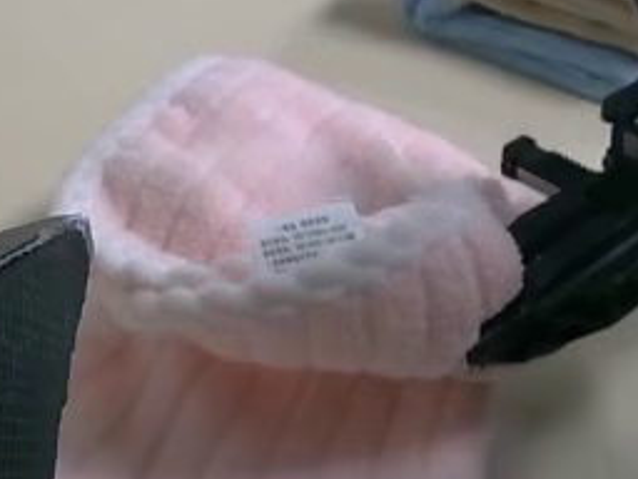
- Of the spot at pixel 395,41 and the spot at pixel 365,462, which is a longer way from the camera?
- The spot at pixel 395,41.
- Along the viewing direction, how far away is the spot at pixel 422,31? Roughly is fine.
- 0.55 m.
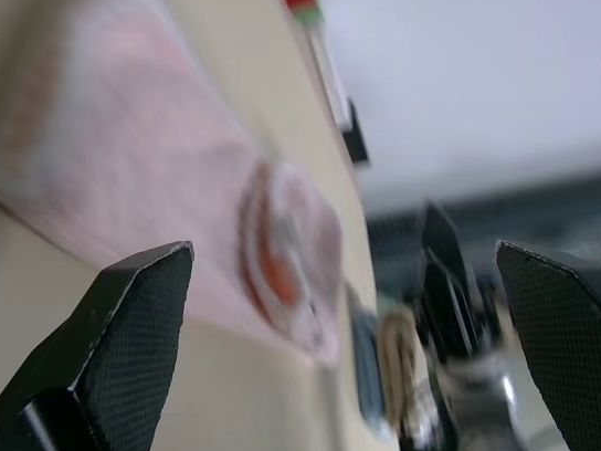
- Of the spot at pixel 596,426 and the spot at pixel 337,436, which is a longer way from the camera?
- The spot at pixel 337,436.
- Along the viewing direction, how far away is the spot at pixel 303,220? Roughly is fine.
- 0.36 m.
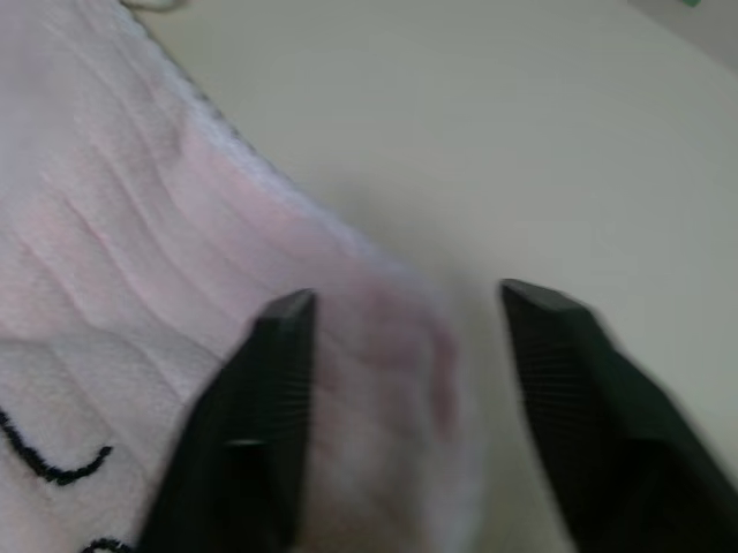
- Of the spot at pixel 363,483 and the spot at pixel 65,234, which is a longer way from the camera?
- The spot at pixel 65,234.
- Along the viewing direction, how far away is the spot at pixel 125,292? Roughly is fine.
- 0.12 m.
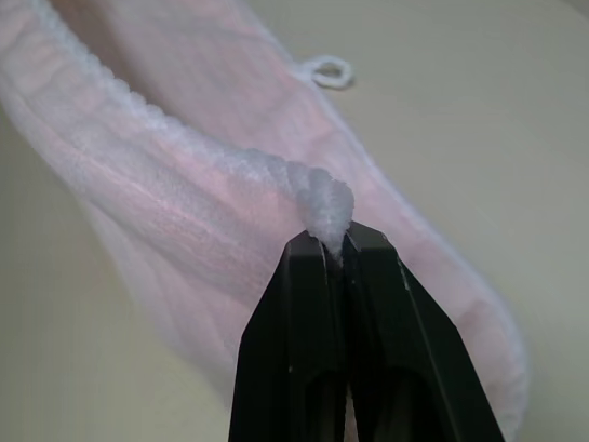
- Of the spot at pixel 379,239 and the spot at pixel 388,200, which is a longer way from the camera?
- The spot at pixel 388,200.
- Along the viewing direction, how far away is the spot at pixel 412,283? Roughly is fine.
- 0.07 m.
